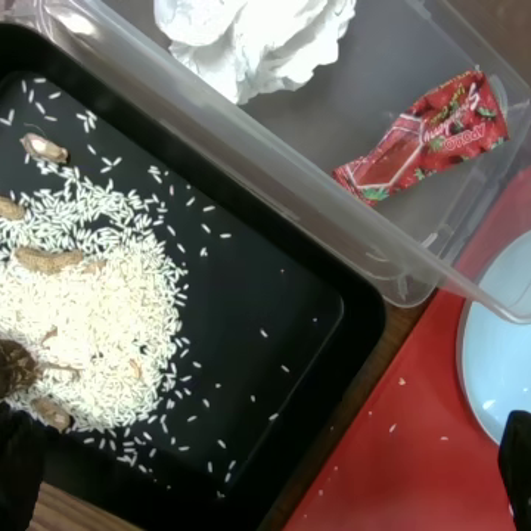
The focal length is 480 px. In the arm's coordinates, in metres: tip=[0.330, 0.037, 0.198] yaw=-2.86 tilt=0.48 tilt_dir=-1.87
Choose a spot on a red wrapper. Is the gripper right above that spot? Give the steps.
Red wrapper: at (450, 127)
Going straight down, the gripper lands at: (177, 301)
Error right in the image ≈ 0.179 m
Error up in the image ≈ 0.114 m
Image right, in the arm's axes = (cos(yaw), sin(yaw)) = (cos(-2.86), sin(-2.86)) = (-0.961, -0.278)
Image up, in the arm's axes = (-sin(yaw), cos(yaw)) = (0.278, -0.961)
Move = error right × image right + error up × image up = 0.179 × (-0.961, -0.278) + 0.114 × (0.278, -0.961) = (-0.140, -0.159) m
Goal = tip + move = (0.330, 0.037) + (-0.140, -0.159) = (0.190, -0.122) m
Length of the move = √((-0.140)² + (-0.159)²) = 0.212 m
Lined up (within 0.02 m)? 0.212 ≥ 0.02, so no
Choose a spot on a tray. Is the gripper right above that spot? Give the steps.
Tray: at (410, 478)
Going straight down, the gripper lands at: (177, 301)
Error right in the image ≈ 0.169 m
Error up in the image ≈ -0.138 m
Image right, in the arm's axes = (cos(yaw), sin(yaw)) = (cos(-2.86), sin(-2.86)) = (-0.961, -0.278)
Image up, in the arm's axes = (-sin(yaw), cos(yaw)) = (0.278, -0.961)
Move = error right × image right + error up × image up = 0.169 × (-0.961, -0.278) + (-0.138) × (0.278, -0.961) = (-0.201, 0.086) m
Goal = tip + move = (0.330, 0.037) + (-0.201, 0.086) = (0.129, 0.123) m
Length of the move = √((-0.201)² + 0.086²) = 0.219 m
Lined up (within 0.02 m)? 0.219 ≥ 0.02, so no
